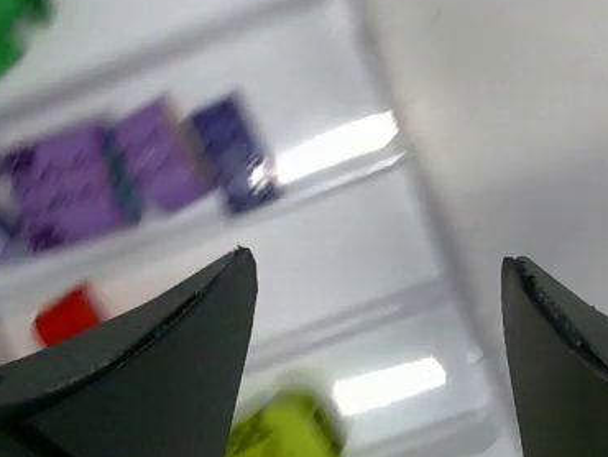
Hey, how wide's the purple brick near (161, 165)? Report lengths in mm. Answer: Approx. 34 mm.
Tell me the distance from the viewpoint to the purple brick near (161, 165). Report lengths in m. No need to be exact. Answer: Approx. 0.35 m.
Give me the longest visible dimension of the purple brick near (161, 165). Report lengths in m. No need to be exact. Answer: Approx. 0.06 m.
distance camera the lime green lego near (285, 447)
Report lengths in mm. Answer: Approx. 350 mm.
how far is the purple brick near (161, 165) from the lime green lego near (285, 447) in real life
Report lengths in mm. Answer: Approx. 168 mm.
